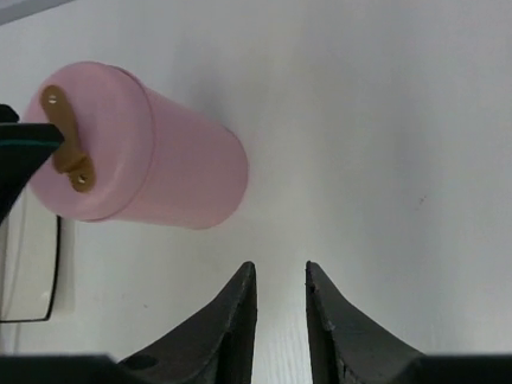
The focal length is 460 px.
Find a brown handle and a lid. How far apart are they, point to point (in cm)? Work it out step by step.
Brown handle: pixel (71, 160), depth ≈ 29.0 cm
Lid: pixel (109, 101), depth ≈ 29.6 cm
Gap in the image plane ≈ 4.4 cm
Depth gap = 29.6 − 29.0 = 0.6 cm
Straight-line distance = √(gap in the image plane² + depth gap²) = √(4.4² + 0.6²) = 4.4 cm
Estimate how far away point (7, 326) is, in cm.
52.3
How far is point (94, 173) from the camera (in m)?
0.288
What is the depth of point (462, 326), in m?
0.357
